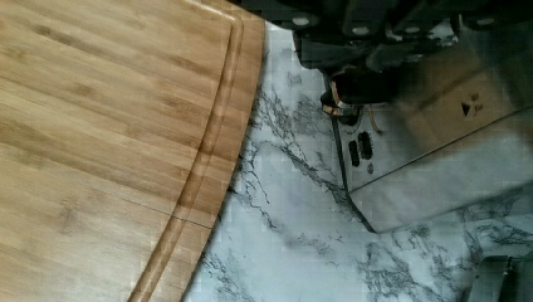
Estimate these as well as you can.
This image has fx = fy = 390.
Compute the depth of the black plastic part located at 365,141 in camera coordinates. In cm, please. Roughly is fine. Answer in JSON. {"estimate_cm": 23}
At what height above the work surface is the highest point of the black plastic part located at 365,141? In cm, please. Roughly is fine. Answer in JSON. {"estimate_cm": 7}
